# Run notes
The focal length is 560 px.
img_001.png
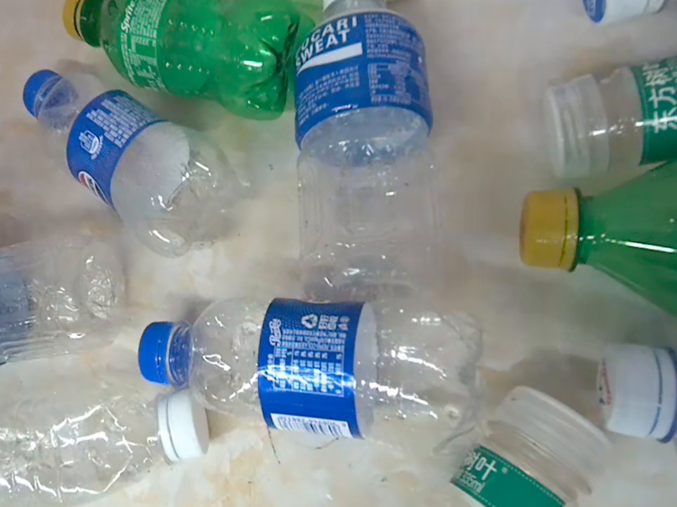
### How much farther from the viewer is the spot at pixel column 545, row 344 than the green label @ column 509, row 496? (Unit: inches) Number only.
2.0

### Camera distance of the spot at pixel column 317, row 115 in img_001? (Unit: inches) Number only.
10.4

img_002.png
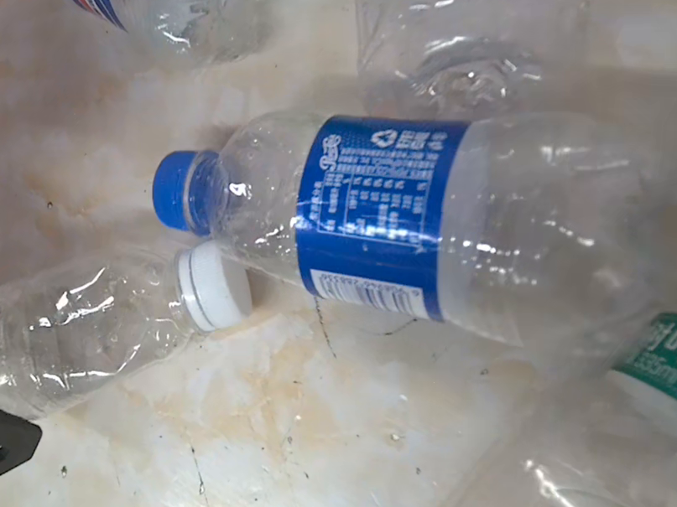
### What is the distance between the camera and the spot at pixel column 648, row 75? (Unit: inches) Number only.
8.0

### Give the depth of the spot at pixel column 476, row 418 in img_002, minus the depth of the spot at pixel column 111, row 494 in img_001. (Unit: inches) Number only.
-3.5

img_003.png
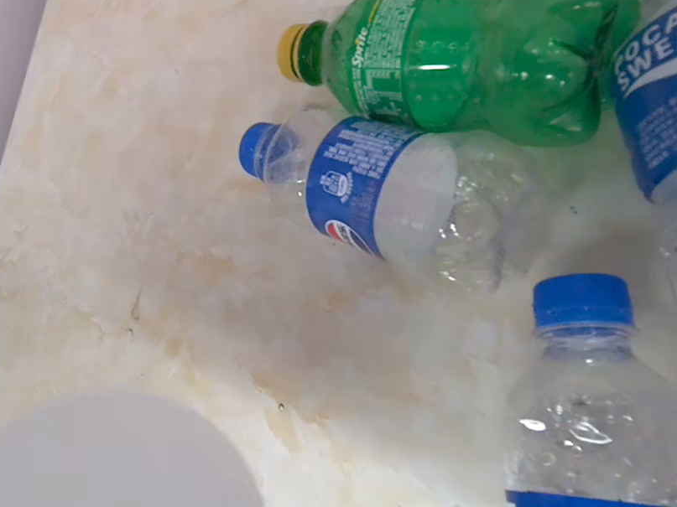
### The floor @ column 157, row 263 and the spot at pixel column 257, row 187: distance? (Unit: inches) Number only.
3.8

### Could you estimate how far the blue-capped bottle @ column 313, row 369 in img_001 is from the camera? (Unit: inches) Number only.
9.4

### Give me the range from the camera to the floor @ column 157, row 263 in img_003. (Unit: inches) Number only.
15.4

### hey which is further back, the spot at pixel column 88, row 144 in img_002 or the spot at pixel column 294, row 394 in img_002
spot at pixel column 88, row 144 in img_002

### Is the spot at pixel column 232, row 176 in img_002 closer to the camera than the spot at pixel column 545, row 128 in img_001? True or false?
true

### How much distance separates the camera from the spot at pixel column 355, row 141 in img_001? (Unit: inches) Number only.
10.3

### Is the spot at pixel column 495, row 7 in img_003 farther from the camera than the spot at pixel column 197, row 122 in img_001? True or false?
false

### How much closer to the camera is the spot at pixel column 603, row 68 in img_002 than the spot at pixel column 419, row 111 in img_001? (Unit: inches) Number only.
2.3

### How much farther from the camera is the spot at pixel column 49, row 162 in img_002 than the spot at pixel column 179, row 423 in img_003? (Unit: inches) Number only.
7.6

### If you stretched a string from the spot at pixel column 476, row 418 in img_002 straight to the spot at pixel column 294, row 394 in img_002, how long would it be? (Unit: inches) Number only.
2.5

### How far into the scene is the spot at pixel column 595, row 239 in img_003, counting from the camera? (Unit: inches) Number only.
10.4

